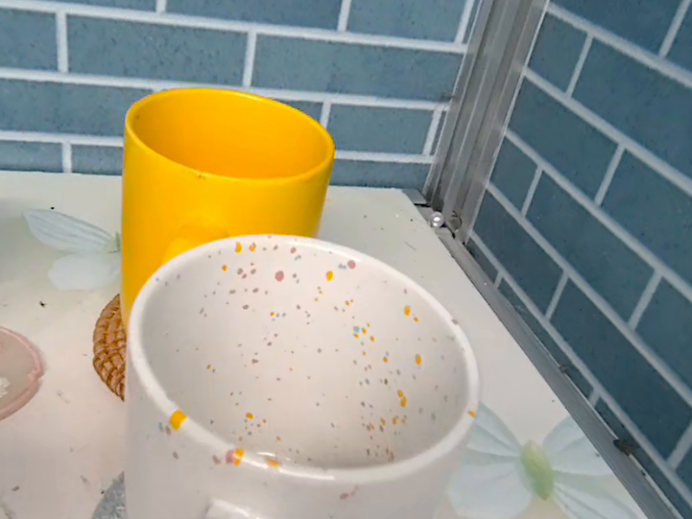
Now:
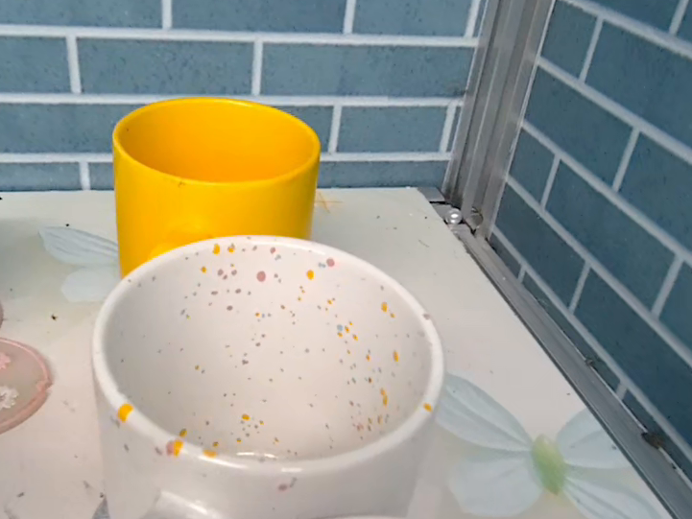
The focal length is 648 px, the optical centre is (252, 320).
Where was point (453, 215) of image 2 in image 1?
[436, 218]
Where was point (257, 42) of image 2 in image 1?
[251, 33]
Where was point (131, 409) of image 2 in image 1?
[183, 416]
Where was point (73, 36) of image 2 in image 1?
[63, 13]
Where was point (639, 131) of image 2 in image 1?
[624, 148]
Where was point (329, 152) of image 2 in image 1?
hidden
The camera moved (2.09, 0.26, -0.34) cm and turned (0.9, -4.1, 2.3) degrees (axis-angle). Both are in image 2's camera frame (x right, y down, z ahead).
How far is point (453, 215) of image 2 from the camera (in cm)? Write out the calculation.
Match in image 1: (436, 218)
Lens distortion: small
Without the rotation = (436, 218) rotated by (-0.9, 4.1, -2.3) degrees = (483, 218)
Shift in x = 483 − 453 = 30 px
Pixels from centre = 483 − 252 = 231 px
Depth = (focal length × move right − pixels from centre × move ahead) / shift = (648 × 2.09 − 231 × (-0.34)) / 30 = (1354.32 − (-78.54)) / 30 = 1432.86 / 30 = 47.8 cm
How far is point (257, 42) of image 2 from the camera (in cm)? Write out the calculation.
Match in image 1: (251, 33)
Lens distortion: small, but non-square pixels can throw off triangulation
Depth ≈ 45.6 cm
